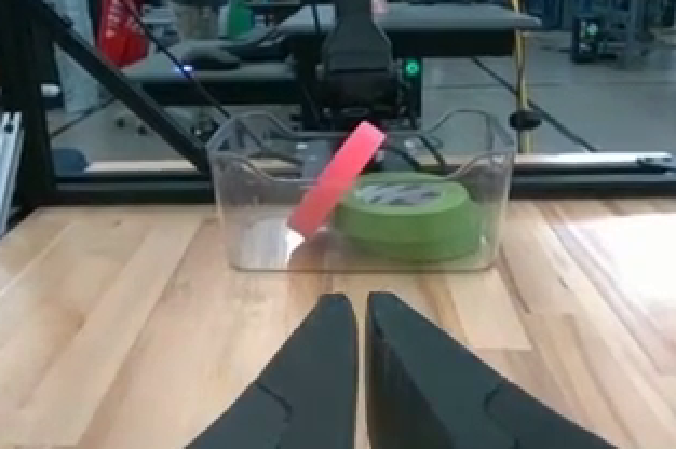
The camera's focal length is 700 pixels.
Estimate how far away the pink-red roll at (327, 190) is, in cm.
58.7
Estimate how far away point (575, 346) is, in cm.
46.8
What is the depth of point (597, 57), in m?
5.874
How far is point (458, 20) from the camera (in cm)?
126.6
